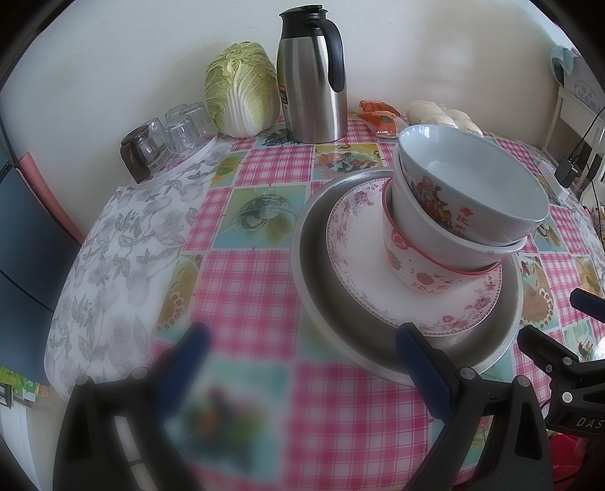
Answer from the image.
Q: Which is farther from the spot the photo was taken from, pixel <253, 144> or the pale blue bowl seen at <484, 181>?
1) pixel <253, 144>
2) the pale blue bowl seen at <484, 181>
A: 1
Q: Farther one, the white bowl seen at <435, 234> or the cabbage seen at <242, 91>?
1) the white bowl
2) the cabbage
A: 2
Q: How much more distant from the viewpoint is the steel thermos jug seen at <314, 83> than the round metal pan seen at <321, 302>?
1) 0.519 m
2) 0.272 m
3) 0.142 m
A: 3
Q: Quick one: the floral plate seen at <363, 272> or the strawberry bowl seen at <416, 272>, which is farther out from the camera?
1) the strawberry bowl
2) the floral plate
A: 2
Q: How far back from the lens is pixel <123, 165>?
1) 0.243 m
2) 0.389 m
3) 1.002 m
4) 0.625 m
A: 4
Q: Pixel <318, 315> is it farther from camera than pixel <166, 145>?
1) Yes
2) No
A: 2
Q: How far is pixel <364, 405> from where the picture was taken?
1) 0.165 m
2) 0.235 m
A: 1
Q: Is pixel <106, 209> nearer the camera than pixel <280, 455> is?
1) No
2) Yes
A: 1
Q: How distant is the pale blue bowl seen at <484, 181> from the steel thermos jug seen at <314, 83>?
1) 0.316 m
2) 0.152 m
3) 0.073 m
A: 1
